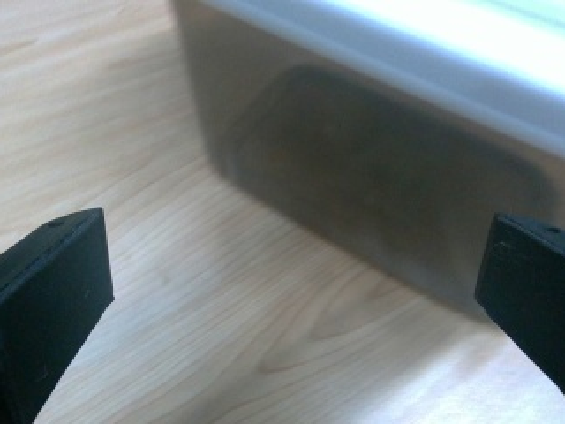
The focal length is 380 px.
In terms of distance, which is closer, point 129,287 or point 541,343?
point 541,343

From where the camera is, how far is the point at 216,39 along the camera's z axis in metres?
0.290

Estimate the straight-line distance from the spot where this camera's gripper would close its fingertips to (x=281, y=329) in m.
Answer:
0.084

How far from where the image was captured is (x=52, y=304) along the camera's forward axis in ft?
0.214

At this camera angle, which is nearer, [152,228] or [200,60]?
[152,228]

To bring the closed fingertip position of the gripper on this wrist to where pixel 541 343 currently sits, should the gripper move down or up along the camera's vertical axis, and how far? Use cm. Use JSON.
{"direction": "down", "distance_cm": 1.8}

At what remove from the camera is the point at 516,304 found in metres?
0.081

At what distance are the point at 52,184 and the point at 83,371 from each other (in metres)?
0.106

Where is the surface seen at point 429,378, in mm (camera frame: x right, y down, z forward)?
(66, 75, 177)

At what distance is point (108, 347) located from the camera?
17.0 cm

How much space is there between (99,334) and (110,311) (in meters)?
0.011

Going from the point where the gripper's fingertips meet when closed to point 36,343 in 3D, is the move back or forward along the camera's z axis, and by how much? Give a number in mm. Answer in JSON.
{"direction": "back", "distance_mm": 53}

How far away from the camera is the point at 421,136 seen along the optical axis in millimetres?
258

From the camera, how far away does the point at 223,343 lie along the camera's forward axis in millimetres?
176

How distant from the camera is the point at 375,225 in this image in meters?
0.218

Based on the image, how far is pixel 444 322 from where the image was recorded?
0.627 ft

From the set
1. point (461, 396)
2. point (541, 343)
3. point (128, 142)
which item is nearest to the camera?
point (541, 343)

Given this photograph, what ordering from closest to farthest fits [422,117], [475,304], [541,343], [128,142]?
[541,343], [475,304], [128,142], [422,117]

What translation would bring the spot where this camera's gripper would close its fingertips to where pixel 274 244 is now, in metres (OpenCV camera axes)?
(-0.007, 0.010, 0.091)

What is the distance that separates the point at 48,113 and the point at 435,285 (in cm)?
25.1

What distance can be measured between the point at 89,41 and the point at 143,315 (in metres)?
0.216

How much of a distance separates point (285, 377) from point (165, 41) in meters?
0.248

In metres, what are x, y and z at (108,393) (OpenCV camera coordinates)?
(-0.076, 0.079, 0.161)

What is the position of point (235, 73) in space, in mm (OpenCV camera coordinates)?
(-34, -99, 272)

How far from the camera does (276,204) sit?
0.716ft

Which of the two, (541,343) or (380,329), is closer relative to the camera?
(541,343)

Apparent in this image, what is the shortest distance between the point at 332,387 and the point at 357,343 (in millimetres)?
24
